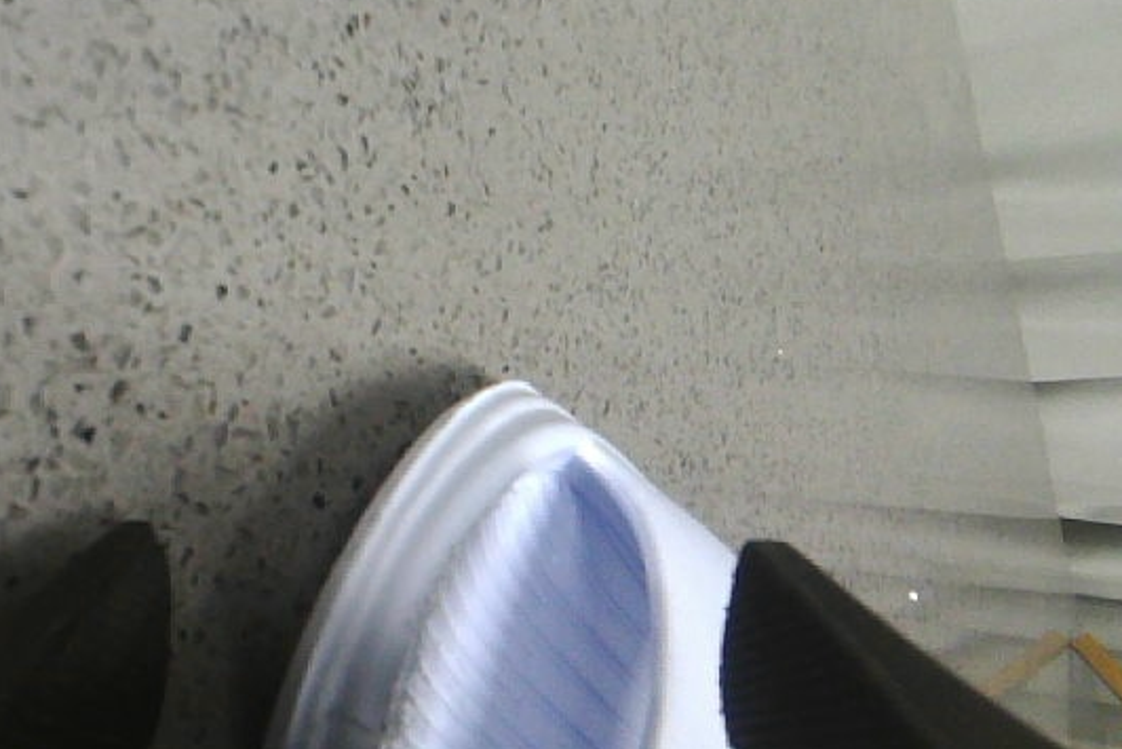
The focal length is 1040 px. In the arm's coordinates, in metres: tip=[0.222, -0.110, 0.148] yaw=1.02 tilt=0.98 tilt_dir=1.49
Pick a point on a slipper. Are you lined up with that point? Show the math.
Slipper: pixel (517, 695)
Spot straight below the gripper: (359, 590)
Error right in the picture ≈ 0.044 m
Error up in the picture ≈ -0.024 m
Picture right, in the arm's axes = (cos(yaw), sin(yaw)) = (cos(1.02), sin(1.02)) = (0.523, 0.852)
Picture up, in the arm's axes = (-sin(yaw), cos(yaw)) = (-0.852, 0.523)
Move = error right × picture right + error up × picture up = 0.044 × (0.523, 0.852) + (-0.024) × (-0.852, 0.523) = (0.043, 0.025) m
Goal = tip + move = (0.222, -0.110) + (0.043, 0.025) = (0.265, -0.085) m
Length of the move = √(0.043² + 0.025²) = 0.050 m
Lined up (within 0.02 m)? 0.050 ≥ 0.02, so no
